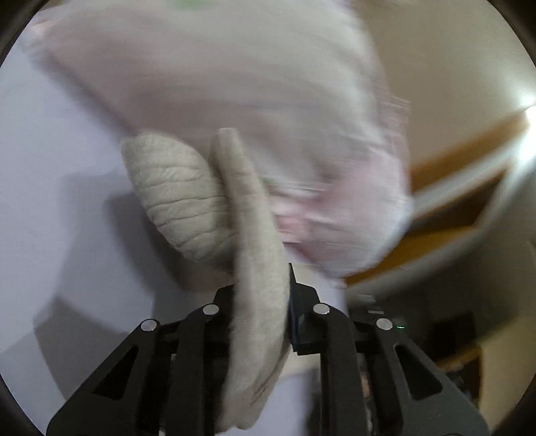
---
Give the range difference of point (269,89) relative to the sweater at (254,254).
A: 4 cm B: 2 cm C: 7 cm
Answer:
C
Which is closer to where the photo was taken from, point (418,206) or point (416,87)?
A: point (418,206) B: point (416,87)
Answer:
B
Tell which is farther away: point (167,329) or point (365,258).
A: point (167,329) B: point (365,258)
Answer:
B
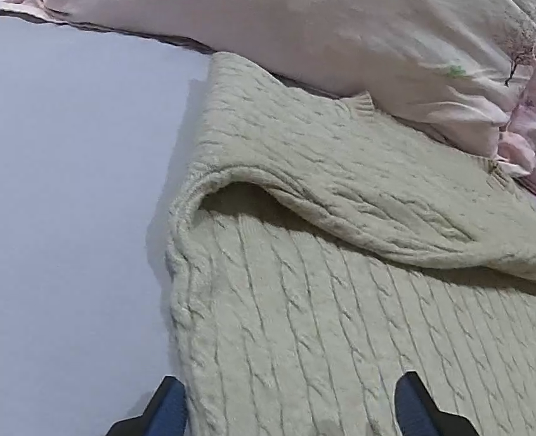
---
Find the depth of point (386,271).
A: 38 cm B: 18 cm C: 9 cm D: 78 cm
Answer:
B
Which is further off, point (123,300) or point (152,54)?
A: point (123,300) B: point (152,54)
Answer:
B
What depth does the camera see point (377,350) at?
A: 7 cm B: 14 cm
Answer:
B
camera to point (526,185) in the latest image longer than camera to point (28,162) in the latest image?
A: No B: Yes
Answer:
B
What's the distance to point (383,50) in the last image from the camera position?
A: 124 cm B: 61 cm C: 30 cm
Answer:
C
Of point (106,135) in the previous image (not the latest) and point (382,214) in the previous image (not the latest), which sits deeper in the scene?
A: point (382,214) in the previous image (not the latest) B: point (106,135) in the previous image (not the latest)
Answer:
A
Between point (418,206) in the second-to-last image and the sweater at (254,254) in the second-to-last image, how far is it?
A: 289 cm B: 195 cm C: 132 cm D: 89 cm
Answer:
D
